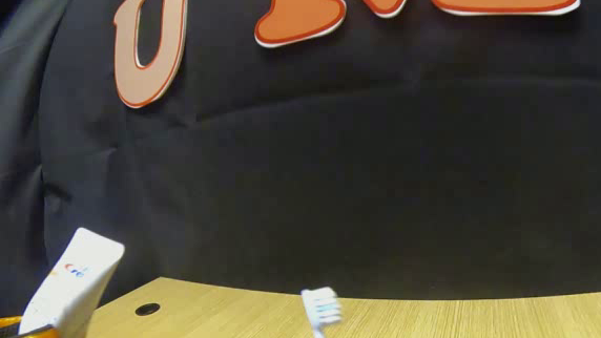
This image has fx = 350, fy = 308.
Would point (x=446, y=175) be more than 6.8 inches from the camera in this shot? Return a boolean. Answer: true
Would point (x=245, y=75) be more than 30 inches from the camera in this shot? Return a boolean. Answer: false
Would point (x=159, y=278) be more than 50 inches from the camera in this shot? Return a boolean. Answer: false
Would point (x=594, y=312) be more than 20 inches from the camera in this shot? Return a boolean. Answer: false
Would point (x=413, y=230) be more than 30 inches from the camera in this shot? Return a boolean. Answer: false
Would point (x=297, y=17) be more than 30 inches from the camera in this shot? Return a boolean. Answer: false
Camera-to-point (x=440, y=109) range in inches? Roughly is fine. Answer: 13 inches
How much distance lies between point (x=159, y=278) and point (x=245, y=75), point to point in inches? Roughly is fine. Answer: 20 inches
